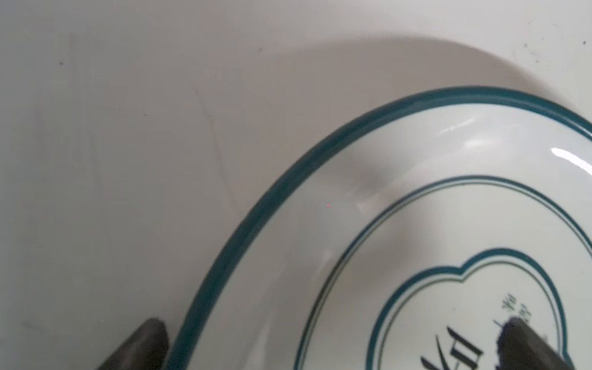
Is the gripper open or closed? The gripper is open, with its two dark fingertips spread apart.
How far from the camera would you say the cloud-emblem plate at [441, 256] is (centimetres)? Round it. 12 centimeters.
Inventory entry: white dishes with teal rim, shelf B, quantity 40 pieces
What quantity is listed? The listed quantity is 40 pieces.
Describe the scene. A white dish with a dark teal rim sits on a plain, pale surface with a few faint marks. Inside the rim are a thin ring and a curved emblem outline with dark characters. Two dark gripper tips show at the bottom edge.
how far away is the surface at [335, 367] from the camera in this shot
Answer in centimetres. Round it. 12 centimeters.
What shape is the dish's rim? Round, a smooth curve
